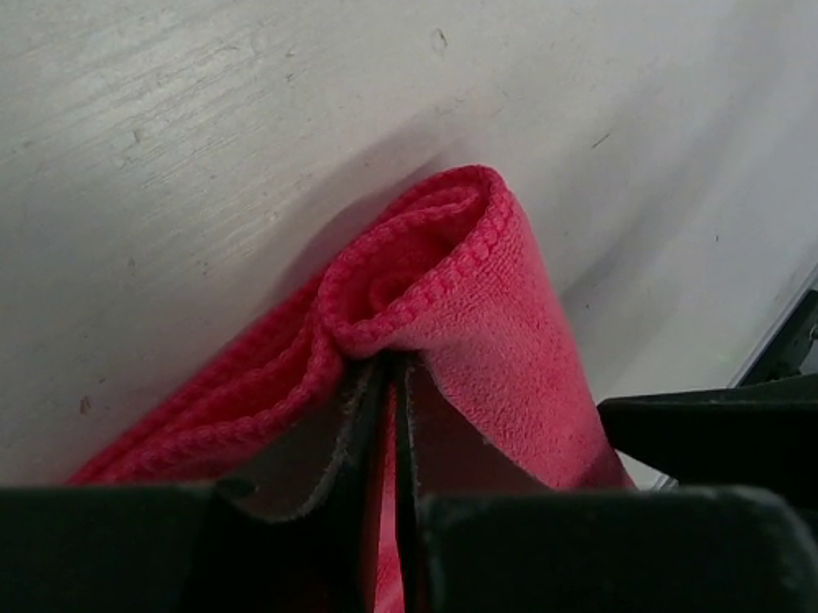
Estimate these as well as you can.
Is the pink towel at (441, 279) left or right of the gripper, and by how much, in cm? 1.1 cm to the right
